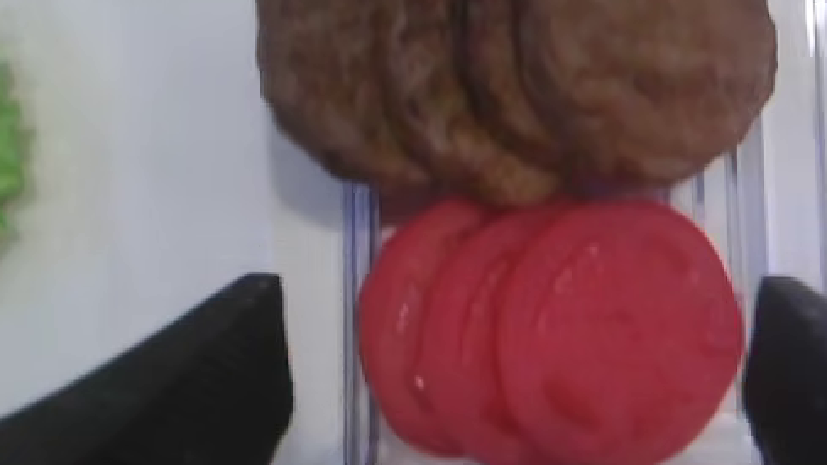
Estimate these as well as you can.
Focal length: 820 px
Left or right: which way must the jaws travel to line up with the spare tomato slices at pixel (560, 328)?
right
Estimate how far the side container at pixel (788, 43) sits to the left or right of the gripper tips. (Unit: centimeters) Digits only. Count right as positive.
8.8
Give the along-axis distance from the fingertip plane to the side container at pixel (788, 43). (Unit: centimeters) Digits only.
16.0
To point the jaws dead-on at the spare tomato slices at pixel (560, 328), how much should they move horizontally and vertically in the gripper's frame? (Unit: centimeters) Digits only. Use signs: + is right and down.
1.2, 5.7
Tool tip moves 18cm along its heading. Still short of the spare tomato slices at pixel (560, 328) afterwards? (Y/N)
N
